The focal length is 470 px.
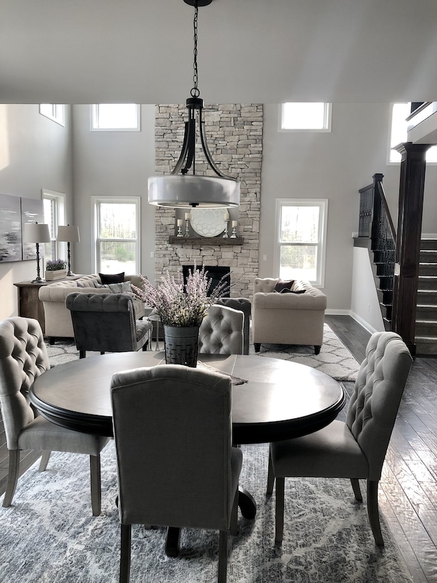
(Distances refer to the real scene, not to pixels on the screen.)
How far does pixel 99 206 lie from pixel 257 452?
23.6 feet

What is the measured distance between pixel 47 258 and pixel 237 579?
717cm

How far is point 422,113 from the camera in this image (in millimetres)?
5266

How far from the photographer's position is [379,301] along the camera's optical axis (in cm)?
664

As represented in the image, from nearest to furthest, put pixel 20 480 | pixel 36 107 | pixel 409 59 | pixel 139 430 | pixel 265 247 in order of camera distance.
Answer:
pixel 139 430
pixel 20 480
pixel 409 59
pixel 36 107
pixel 265 247

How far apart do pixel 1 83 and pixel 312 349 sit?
4.58 m

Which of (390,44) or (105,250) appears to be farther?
(105,250)

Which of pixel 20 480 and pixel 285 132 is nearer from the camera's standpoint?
pixel 20 480

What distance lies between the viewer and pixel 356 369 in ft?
17.2

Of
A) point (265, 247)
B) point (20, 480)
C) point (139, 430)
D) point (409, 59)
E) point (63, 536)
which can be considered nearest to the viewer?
point (139, 430)

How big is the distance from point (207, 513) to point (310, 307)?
13.9 ft

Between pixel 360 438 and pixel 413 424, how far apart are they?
5.75 feet

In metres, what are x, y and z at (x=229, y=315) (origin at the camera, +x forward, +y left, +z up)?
(3.21, -0.08, -0.16)

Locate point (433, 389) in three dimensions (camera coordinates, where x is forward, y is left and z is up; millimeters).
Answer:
(4574, -2081, -946)

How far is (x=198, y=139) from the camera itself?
339 inches

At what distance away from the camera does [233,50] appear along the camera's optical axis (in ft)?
11.2

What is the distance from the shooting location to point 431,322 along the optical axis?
6.05 m

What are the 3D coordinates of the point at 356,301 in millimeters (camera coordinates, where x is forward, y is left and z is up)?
(8602, -2507, -187)

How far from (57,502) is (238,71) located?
11.1 ft

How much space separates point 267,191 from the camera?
29.2 feet

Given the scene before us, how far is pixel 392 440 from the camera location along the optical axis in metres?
3.45

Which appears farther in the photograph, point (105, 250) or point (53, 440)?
point (105, 250)

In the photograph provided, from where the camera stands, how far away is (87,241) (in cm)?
936
